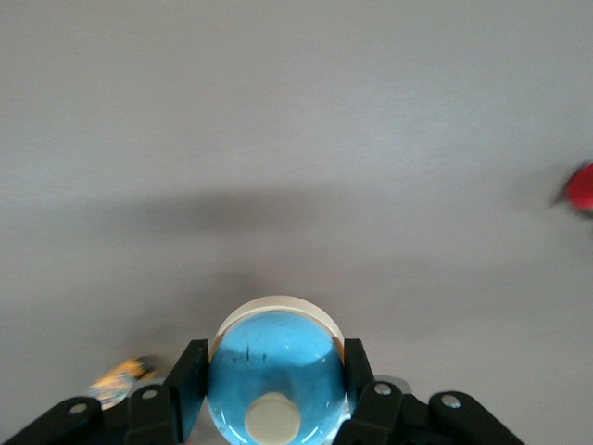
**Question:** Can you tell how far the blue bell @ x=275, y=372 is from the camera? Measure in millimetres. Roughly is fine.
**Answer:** 130 millimeters

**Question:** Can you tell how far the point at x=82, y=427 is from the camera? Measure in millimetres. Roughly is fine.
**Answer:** 98 millimeters

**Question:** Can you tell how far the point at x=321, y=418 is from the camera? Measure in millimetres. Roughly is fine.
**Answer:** 132 millimeters

